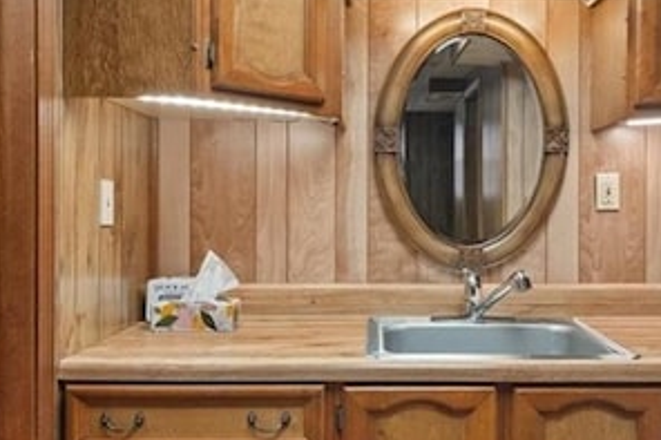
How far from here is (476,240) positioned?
2.54 meters

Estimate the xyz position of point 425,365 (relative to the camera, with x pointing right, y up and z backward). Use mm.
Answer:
(205, -313, -1823)

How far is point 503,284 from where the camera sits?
7.89 feet

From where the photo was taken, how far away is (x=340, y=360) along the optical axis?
184cm

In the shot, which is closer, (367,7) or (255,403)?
(255,403)

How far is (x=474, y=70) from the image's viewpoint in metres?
2.54

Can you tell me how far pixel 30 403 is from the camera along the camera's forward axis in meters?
1.76

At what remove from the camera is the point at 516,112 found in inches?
99.9

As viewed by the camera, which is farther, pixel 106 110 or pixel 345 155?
pixel 345 155

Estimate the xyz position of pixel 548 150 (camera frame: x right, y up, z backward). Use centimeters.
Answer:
(65, 20, -252)

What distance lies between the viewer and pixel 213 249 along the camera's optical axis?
2.54 m

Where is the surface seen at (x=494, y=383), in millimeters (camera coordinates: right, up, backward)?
(353, -351, -1815)

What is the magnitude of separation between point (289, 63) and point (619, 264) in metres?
1.17

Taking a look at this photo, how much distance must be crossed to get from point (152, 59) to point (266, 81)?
0.27 m

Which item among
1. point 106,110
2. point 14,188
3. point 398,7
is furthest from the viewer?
point 398,7

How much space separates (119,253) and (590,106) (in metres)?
1.42

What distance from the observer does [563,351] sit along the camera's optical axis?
7.55ft

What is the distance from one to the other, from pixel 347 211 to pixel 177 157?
528 millimetres

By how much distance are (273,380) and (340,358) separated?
152mm

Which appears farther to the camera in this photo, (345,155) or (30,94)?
(345,155)

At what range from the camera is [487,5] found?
2523 mm

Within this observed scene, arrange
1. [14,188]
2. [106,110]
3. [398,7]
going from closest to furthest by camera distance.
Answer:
[14,188] → [106,110] → [398,7]

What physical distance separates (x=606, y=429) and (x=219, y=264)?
3.71 ft
